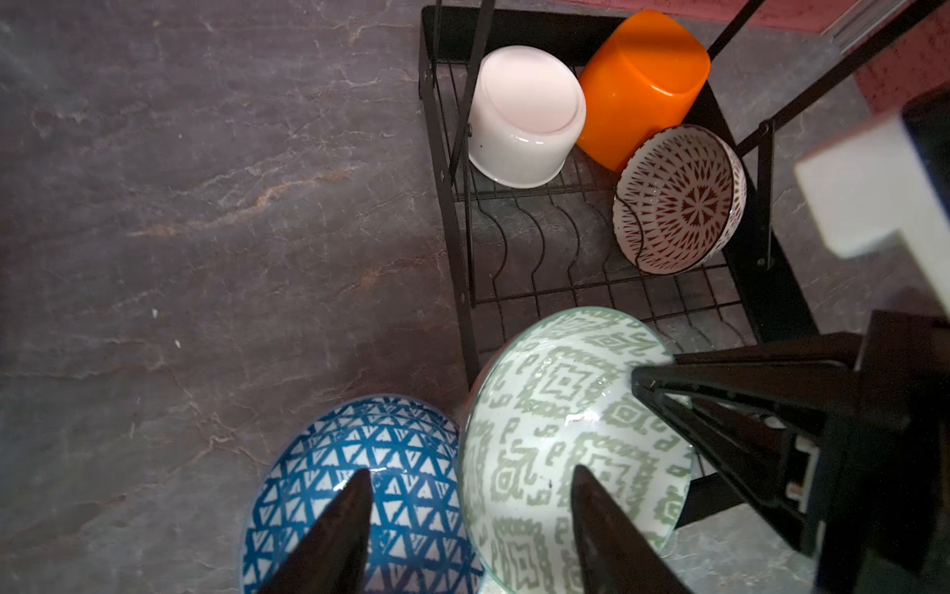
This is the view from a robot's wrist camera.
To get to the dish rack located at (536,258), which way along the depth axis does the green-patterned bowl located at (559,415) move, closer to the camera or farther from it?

farther

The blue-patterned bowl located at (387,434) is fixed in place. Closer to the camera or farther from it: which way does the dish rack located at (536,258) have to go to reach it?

closer

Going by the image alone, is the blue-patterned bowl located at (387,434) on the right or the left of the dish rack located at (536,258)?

left

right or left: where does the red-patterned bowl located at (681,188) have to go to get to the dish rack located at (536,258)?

left

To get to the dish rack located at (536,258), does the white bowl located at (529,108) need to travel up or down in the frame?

down

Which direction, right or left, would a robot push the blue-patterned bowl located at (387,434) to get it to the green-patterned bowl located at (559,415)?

right

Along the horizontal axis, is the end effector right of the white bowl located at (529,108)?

no

